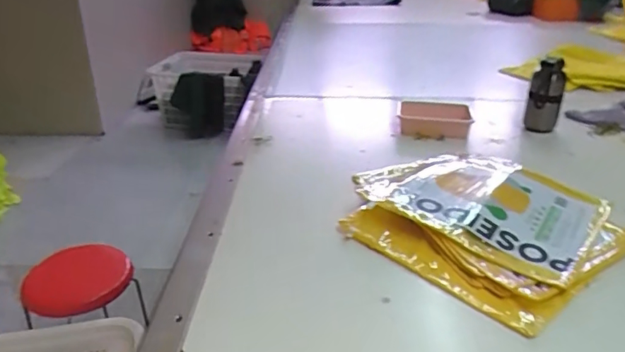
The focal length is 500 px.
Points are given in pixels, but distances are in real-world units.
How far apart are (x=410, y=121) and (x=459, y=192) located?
0.39m

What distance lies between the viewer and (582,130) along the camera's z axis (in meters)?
1.23

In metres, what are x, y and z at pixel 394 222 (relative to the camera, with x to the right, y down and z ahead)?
(0.132, 0.074, 0.801)

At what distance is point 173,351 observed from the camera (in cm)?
58.0

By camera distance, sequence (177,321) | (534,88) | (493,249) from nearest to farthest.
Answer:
(177,321) → (493,249) → (534,88)

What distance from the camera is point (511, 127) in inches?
48.74

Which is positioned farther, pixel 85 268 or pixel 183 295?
pixel 85 268

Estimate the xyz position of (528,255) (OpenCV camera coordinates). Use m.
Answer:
(0.319, 0.117, 0.739)

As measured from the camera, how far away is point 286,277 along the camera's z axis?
0.71m

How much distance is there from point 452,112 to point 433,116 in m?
0.05

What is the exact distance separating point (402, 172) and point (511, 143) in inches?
13.58

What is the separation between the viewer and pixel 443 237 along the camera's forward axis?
0.76 meters

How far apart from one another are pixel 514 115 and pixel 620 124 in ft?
0.84

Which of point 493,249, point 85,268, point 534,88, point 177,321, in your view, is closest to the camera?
point 177,321

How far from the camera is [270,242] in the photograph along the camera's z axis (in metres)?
0.79

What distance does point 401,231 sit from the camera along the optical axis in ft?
2.61

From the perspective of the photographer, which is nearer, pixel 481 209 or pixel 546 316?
pixel 546 316

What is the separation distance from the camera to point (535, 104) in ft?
3.91

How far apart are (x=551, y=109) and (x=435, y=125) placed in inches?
10.81

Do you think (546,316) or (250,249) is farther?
(250,249)

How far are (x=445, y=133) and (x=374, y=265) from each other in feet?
1.85

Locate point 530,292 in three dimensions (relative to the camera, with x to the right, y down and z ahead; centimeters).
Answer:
(29.2, 15.6, 67.0)

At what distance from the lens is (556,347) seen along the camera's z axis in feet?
1.96
